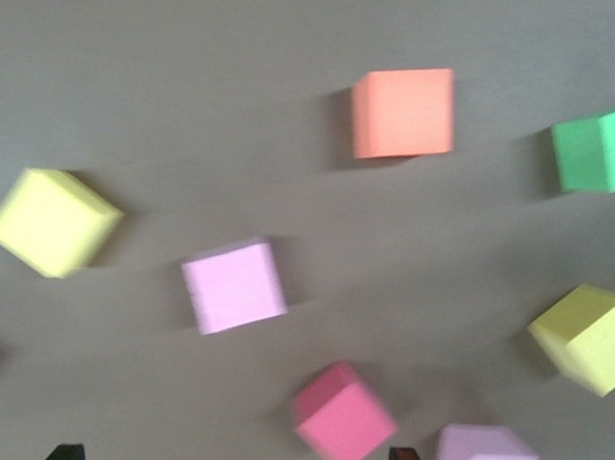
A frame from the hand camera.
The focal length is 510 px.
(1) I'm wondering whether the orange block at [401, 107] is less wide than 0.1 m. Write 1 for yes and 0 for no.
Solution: 1
